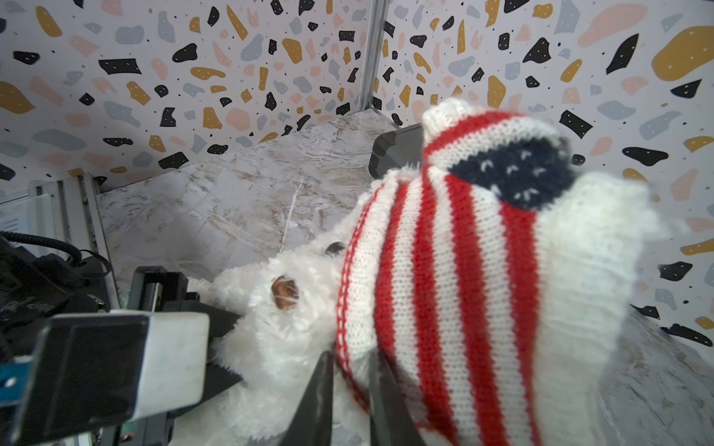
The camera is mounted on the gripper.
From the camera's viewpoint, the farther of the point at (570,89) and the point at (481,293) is the point at (570,89).
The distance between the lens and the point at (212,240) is 44.9 cm.
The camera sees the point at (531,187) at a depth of 7.9 cm.
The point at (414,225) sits 9.6 cm from the camera.
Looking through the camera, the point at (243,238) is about 45.8 cm away.
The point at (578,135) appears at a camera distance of 46.9 cm.
